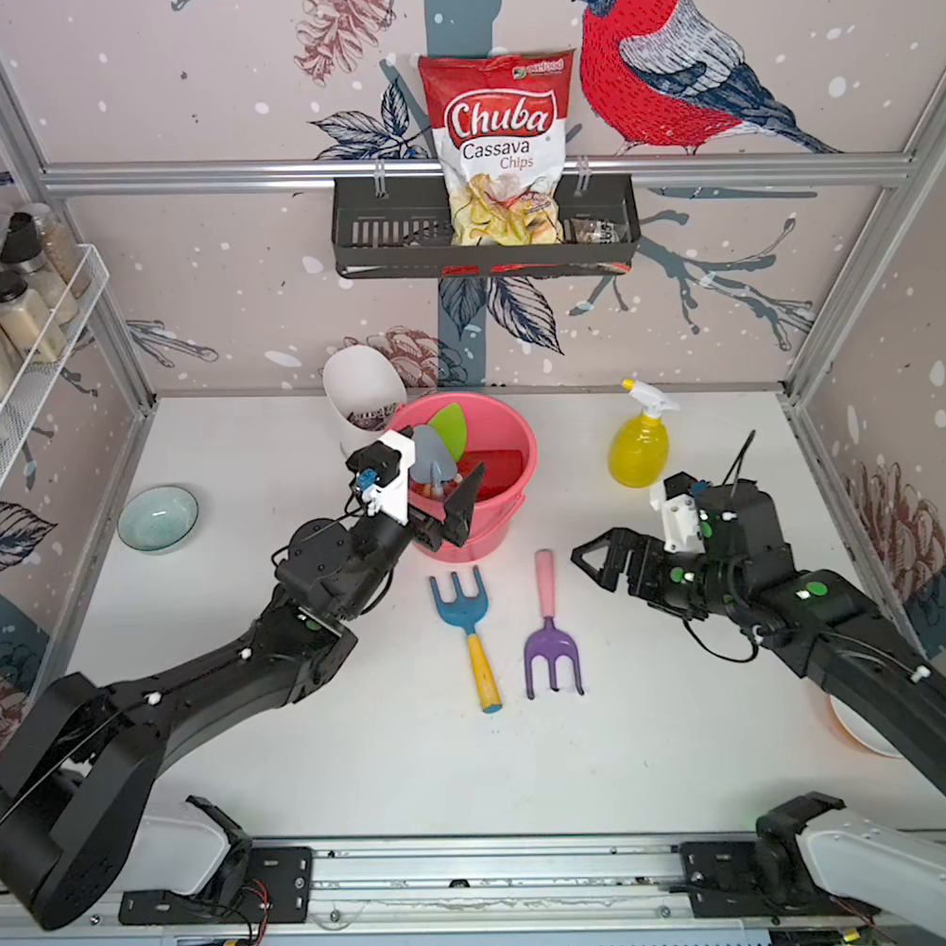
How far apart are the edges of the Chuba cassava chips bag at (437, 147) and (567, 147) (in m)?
0.161
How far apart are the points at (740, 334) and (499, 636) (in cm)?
70.8
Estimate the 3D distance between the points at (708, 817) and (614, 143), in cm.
87.0
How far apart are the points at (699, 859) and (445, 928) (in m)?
0.287
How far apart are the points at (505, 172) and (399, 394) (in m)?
0.366
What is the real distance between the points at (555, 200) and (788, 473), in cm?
60.8
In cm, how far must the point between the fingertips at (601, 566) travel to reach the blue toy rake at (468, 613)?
21.5
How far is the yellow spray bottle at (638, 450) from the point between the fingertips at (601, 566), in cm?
35.9
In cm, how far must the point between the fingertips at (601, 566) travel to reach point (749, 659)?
19.6
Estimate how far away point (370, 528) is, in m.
0.685
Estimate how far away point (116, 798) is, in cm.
42.1
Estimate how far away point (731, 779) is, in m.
0.818
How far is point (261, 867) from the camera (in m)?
0.757
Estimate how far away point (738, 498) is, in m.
0.624
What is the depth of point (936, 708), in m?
0.476
